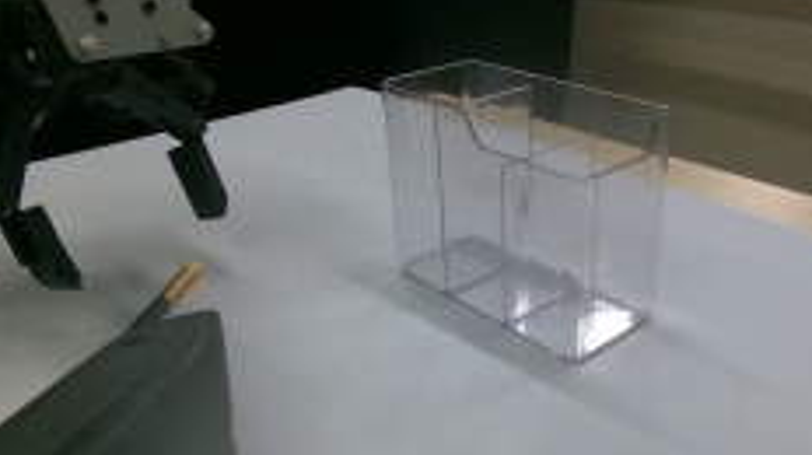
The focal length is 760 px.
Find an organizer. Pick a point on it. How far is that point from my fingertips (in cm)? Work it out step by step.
Where the fingertips would meet: pixel (573, 333), depth ≈ 11.2 cm
Organizer: pixel (526, 201), depth ≈ 30.6 cm
Forward = object depth − fingertip depth = 30.6 − 11.2 = 19.4 cm
Right of the fingertips ≈ -0.3 cm
Down from the fingertips ≈ -4.2 cm
Straight-line distance = √(forward² + right² + down²) = √(19.4² + (-0.3)² + (-4.2)²) = 19.9 cm
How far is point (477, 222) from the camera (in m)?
0.336
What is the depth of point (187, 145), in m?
0.379
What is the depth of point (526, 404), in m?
0.304
